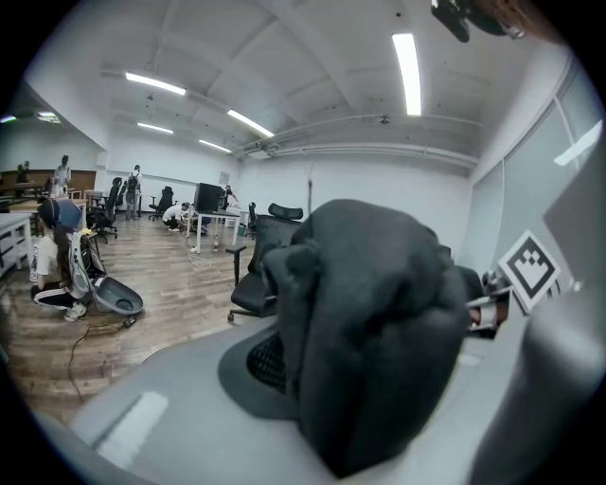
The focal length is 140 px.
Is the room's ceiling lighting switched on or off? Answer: Switched on
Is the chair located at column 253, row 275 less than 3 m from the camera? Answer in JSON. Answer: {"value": true}
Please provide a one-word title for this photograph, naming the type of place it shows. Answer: Office
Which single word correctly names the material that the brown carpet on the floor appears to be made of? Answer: Wood
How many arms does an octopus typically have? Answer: An octopus typically has eight arms.
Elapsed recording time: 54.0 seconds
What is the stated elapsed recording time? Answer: 54.0 seconds
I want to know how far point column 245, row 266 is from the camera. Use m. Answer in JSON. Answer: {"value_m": 2.30}
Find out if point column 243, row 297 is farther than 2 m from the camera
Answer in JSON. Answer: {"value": false}
